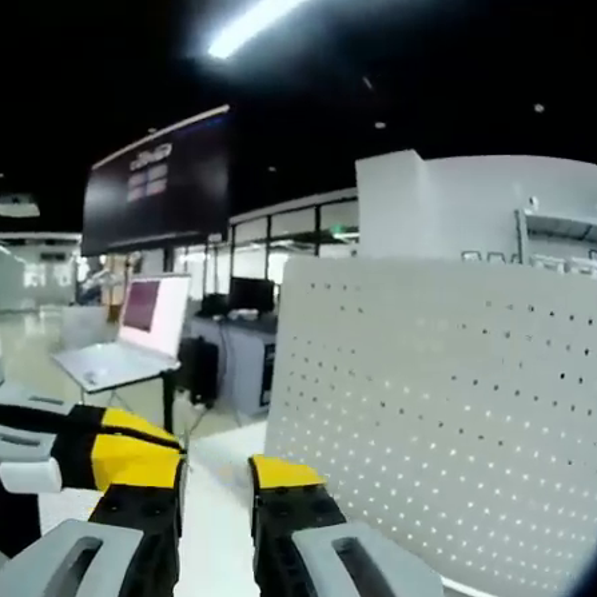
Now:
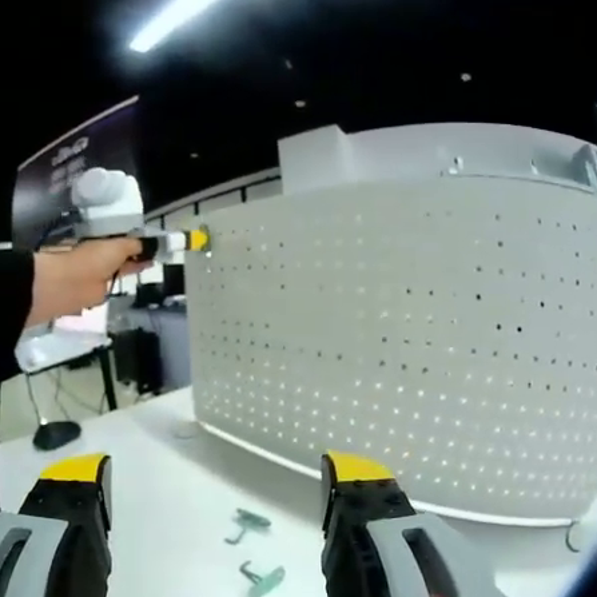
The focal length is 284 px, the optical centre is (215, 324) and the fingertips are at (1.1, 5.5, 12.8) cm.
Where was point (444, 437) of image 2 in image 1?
[495, 508]
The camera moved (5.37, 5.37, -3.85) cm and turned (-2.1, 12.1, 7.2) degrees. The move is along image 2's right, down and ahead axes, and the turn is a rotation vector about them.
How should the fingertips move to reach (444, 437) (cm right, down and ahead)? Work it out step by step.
In image 1: (495, 508)
Lens distortion: too large to triangulate
Depth ≈ 20.8 cm
Right of the camera ≈ 24.2 cm
Down from the camera ≈ 12.0 cm
From the fingertips = (right, down, depth) − fingertips = (24.2, 12.0, 20.8) − (1.1, 5.5, 12.8) = (23.1, 6.5, 8.0) cm
If I closed now, would that point be between the fingertips? no
